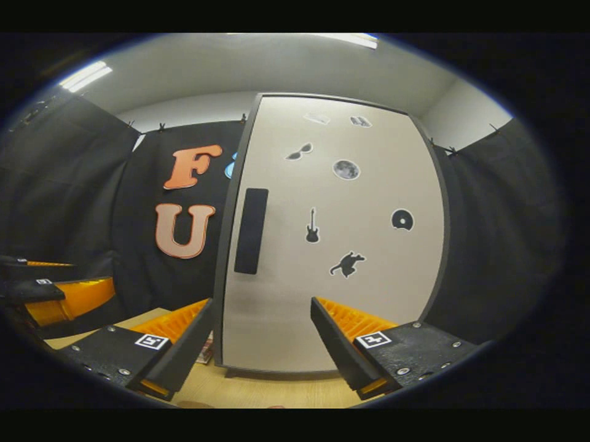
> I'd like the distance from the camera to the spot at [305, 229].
Approximately 29.5 cm
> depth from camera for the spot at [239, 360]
Approximately 25.5 cm
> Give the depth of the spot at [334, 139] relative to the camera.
Approximately 33.9 cm
